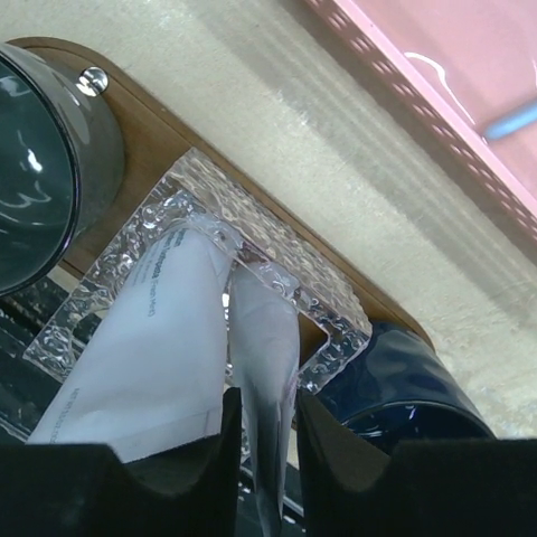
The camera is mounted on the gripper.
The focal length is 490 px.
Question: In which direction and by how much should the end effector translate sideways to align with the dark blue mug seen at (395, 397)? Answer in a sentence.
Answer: Compared with the fingertips, the dark blue mug seen at (395, 397) sits off to the side by 0.051 m right.

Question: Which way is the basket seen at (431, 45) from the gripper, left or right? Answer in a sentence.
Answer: Relative to my fingers, the basket is on my right.

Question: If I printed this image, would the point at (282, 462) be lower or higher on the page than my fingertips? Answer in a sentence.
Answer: In the image, the point at (282, 462) appears lower than the fingertips.

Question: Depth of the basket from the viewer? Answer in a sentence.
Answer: Measured from the camera, the basket is 0.256 m away.

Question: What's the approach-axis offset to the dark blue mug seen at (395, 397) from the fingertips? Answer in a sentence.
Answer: Along the tool axis, the dark blue mug seen at (395, 397) sits beyond the tool tip by 0.029 m.

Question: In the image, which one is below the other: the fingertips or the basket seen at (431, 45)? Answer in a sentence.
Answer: The fingertips appear below the basket seen at (431, 45) in the image.

